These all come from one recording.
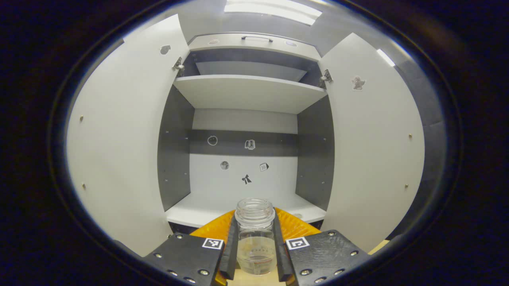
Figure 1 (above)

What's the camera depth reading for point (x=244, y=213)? 0.098 metres
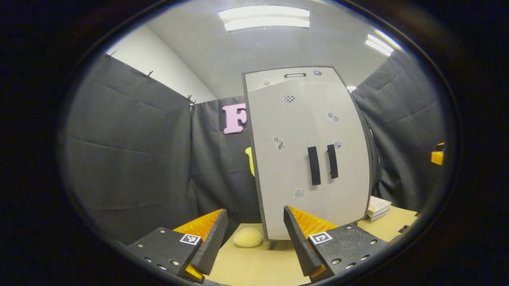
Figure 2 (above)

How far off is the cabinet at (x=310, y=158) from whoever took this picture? 0.434 metres
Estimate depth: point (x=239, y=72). 2.308 metres
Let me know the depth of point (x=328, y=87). 0.490 metres
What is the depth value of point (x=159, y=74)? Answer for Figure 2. 1.081 metres
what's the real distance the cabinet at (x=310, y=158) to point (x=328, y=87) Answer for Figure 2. 0.413 metres
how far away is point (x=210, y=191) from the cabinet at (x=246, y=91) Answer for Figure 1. 0.511 metres
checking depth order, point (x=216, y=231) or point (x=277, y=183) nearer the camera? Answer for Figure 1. point (x=216, y=231)
